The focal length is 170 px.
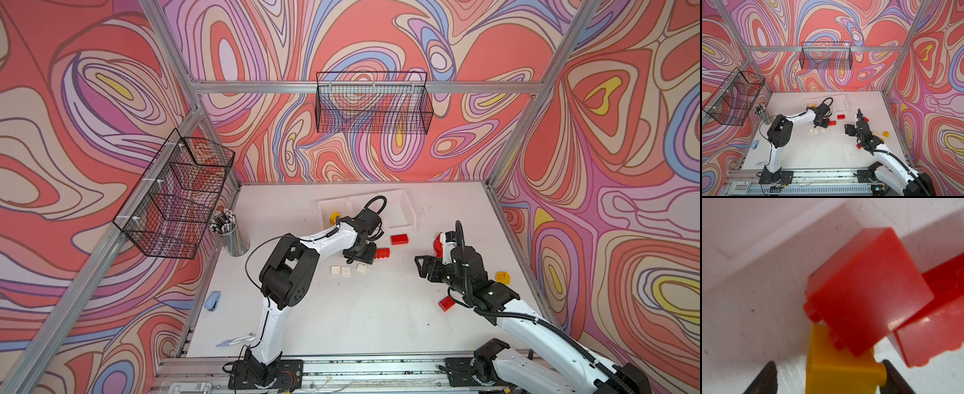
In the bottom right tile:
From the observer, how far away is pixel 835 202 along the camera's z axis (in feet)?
0.263

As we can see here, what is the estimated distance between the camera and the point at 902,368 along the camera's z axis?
0.119 m

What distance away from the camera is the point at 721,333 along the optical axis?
0.097 metres

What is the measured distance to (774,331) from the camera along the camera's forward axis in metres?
0.101

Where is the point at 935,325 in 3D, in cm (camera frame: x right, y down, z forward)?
(4.1, 1.1, 7.3)

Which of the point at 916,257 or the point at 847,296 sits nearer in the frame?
the point at 847,296

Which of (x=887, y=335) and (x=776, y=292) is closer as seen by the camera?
(x=887, y=335)

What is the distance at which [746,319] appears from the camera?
96mm

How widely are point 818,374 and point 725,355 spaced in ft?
0.205

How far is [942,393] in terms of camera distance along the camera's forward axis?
0.424ft

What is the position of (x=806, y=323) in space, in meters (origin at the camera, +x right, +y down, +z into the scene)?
(-0.015, 0.014, 0.101)

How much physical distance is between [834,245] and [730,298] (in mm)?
61

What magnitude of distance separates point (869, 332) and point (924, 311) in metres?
0.024

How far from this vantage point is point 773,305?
9.5 cm

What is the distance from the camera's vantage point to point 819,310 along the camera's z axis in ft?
0.217

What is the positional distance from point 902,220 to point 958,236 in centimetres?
3.3

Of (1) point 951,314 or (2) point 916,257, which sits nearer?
(1) point 951,314

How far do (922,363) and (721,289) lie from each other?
10.1 cm

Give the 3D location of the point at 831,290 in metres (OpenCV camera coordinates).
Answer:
(-0.001, -0.002, 0.065)

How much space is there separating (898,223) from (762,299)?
0.265 ft

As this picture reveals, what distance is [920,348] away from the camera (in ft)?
0.248
